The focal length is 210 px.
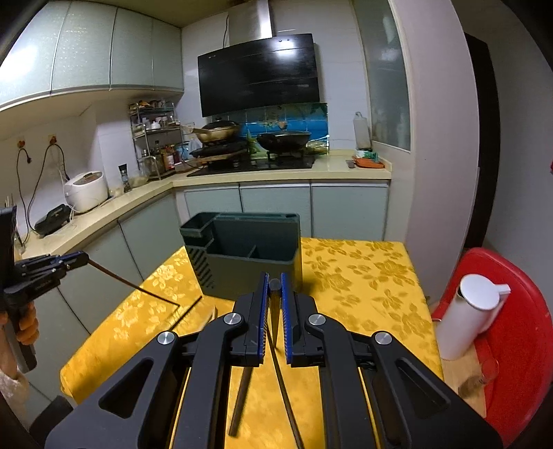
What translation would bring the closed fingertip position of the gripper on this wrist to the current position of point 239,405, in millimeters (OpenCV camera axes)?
(-48, 205, 78)

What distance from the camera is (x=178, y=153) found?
1.46 meters

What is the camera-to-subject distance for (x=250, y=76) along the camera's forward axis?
115.7 cm

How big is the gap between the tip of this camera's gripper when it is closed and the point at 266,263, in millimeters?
204

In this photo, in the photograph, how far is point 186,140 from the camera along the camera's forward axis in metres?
1.57

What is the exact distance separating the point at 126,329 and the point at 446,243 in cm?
108.3

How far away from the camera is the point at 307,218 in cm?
106.3

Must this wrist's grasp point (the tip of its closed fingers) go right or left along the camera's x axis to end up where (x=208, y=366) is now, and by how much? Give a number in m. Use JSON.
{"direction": "left", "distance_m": 0.020}

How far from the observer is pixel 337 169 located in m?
0.97

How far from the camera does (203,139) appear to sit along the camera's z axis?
1.20m

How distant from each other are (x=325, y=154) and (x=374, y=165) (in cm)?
53.4

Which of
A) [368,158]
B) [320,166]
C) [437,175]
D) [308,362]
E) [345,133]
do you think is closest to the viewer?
[308,362]

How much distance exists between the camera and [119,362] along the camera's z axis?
0.25m

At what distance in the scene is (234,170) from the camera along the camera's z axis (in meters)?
1.12

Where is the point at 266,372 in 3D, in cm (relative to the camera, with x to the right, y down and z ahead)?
(-1.1, 21.5, 25.9)

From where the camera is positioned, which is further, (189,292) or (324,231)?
(324,231)

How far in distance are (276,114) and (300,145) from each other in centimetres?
42.0

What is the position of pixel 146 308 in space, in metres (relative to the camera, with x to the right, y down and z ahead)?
(-0.286, 0.183, 0.386)

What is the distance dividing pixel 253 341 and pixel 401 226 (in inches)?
34.10

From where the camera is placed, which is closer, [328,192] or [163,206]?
[328,192]

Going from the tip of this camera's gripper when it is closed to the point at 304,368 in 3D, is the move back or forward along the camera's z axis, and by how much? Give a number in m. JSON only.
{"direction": "forward", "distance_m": 0.130}

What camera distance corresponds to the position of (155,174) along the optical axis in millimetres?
1278

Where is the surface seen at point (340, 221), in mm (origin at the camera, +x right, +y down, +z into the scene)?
(333, -26, 1030)

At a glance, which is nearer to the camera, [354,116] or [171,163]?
[354,116]

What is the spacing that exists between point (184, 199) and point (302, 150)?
75.9 cm

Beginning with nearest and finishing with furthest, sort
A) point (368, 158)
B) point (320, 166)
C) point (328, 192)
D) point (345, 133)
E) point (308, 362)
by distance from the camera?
point (308, 362) < point (328, 192) < point (320, 166) < point (368, 158) < point (345, 133)

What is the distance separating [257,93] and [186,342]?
1.47m
